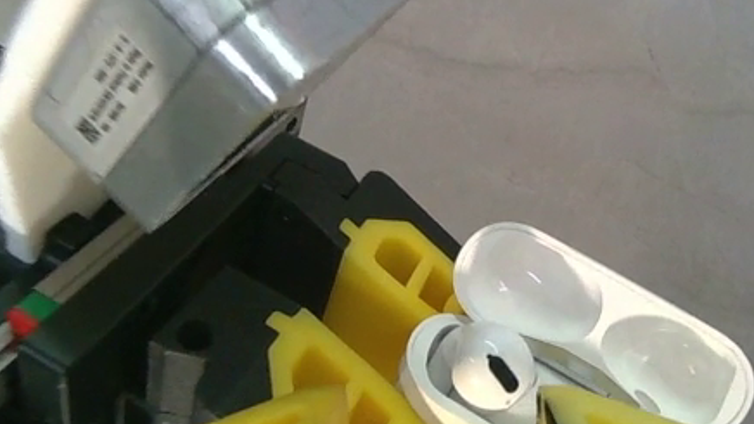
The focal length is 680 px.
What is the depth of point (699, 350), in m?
0.127
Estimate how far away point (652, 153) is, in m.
0.361
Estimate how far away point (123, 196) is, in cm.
9.4
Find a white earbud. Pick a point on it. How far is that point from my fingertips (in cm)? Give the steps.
Where the fingertips would meet: pixel (442, 421), depth ~ 9.3 cm
White earbud: pixel (486, 362), depth ~ 12.5 cm
Forward = object depth - fingertip depth = 12.5 - 9.3 = 3.2 cm
Right of the fingertips ~ 0.9 cm
Down from the fingertips ~ 0.1 cm
Distance = sqrt(forward**2 + right**2 + down**2) = sqrt(3.2**2 + 0.9**2 + 0.1**2) = 3.3 cm
